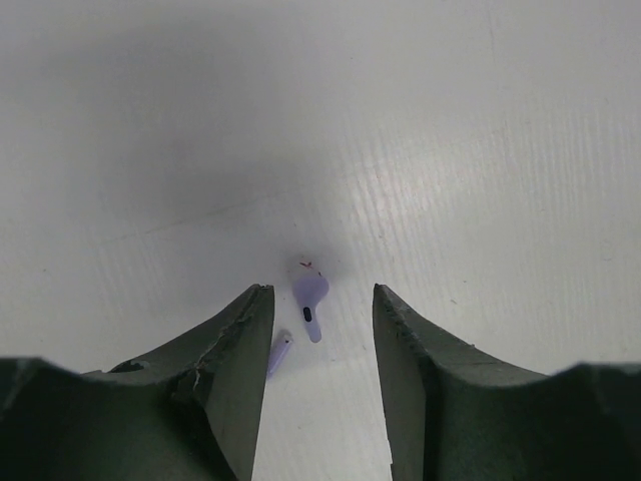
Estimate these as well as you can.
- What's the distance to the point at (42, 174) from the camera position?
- 159 mm
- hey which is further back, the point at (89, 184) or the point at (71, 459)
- The point at (89, 184)
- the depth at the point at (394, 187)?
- 175 mm
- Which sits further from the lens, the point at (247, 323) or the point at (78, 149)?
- The point at (78, 149)
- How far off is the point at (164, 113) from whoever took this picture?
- 158 mm
